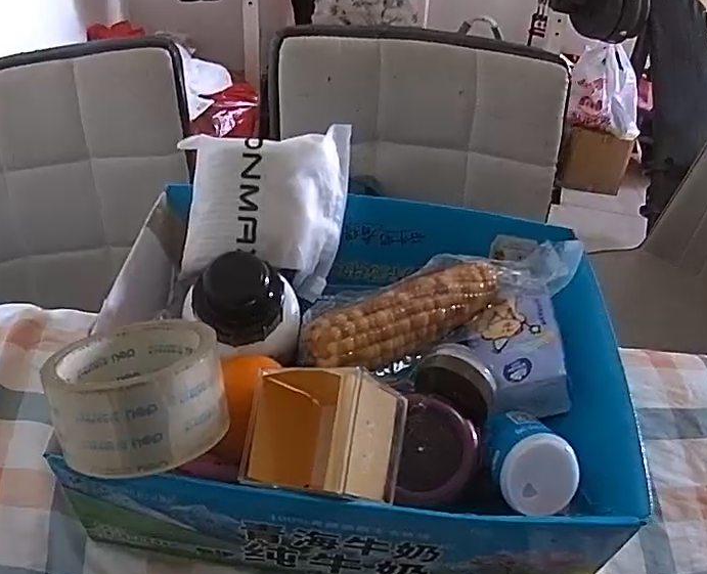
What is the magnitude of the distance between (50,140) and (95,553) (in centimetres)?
58.3

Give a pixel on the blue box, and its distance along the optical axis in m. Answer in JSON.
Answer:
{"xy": [344, 553], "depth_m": 0.338}

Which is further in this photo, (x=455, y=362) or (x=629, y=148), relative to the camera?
(x=629, y=148)

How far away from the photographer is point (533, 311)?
1.429 feet

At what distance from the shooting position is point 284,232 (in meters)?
0.425

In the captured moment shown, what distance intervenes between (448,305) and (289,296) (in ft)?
0.359

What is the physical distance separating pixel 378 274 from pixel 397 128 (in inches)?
14.79

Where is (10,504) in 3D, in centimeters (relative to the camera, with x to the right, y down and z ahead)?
(-23.3, 14.9, 36.7)

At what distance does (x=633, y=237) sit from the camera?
1.980 m

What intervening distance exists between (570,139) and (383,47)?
4.714 ft

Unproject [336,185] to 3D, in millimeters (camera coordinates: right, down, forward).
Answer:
(-11, -72, 449)

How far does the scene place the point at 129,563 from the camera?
0.358 meters

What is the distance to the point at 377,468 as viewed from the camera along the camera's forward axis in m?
0.324

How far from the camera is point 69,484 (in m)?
0.314

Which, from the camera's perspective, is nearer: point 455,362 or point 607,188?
point 455,362

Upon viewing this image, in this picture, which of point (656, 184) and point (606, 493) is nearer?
point (606, 493)

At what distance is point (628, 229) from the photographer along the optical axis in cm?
201.1

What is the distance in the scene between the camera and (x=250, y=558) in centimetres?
35.6
